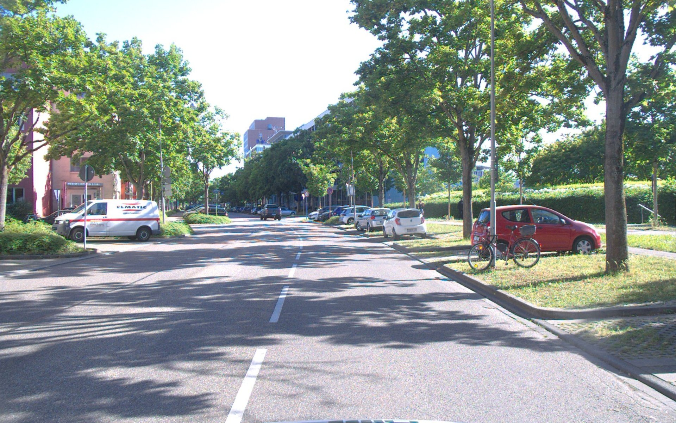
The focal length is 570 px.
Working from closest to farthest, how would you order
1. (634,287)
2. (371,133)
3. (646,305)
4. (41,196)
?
(646,305)
(634,287)
(371,133)
(41,196)

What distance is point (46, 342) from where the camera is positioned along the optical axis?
678cm

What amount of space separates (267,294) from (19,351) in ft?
14.7

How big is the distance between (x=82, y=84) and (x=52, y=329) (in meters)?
11.5

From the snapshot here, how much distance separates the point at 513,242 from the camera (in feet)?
44.0

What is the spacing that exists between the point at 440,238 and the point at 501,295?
1548cm

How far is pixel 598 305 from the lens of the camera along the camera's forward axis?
27.9ft

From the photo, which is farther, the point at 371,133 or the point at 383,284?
the point at 371,133

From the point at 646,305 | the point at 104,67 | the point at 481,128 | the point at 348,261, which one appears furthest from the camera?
the point at 481,128

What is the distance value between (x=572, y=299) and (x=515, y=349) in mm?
3138

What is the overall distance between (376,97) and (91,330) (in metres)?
15.4

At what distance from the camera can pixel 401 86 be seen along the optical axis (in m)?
23.0

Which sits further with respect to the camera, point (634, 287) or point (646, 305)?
point (634, 287)

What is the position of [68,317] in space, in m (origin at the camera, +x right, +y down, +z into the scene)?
(-4.07, 1.54, 8.41)

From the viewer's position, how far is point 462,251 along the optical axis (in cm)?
1920

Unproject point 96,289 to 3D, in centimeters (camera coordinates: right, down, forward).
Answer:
(-501, 156, 1153)

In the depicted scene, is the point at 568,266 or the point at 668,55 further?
the point at 568,266

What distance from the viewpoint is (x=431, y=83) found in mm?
19654

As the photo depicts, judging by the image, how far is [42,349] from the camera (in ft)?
21.1

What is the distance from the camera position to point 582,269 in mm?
12702

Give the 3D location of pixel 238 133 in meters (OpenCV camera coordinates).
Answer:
(-10.25, -6.97, 55.66)

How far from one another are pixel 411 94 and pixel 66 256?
12.8 m

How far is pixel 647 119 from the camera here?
2228 cm
